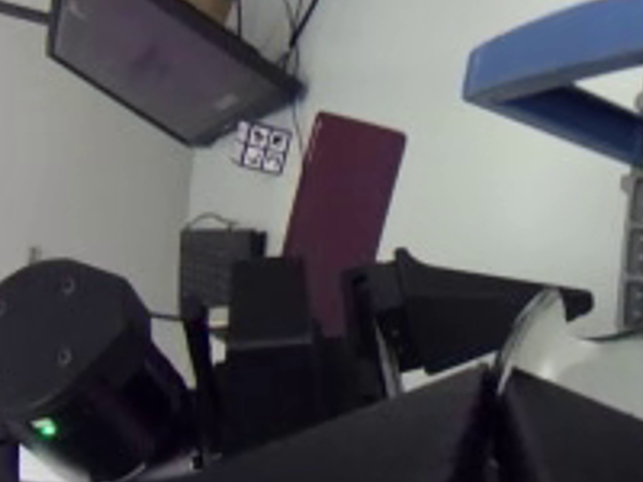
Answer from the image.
point <65, 27> distance to camera: 1161 millimeters.
viewer distance to point <284, 117>: 1024 millimeters.
est. distance point <65, 27> to point <284, 117>: 453 millimeters.
more distant: point <361, 335> or point <69, 236>: Point <69, 236>.
point <361, 335> to point <307, 40> straight line: 785 millimeters.
point <181, 33> depth (from camera): 918 millimeters.
more distant of point <307, 40> / point <40, 88>: Point <40, 88>.
